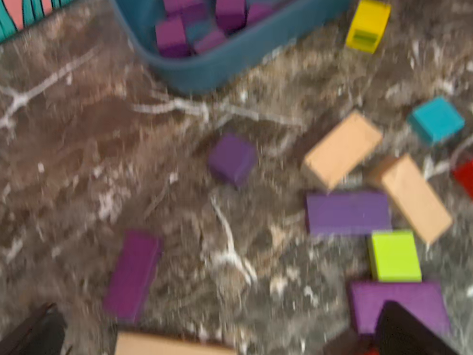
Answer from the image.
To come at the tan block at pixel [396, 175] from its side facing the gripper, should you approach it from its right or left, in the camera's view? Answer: left
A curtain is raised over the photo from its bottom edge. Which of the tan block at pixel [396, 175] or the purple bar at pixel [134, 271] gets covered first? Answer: the purple bar
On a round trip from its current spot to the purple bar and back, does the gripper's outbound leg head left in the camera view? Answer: yes
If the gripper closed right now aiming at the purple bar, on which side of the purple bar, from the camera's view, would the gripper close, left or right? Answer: right
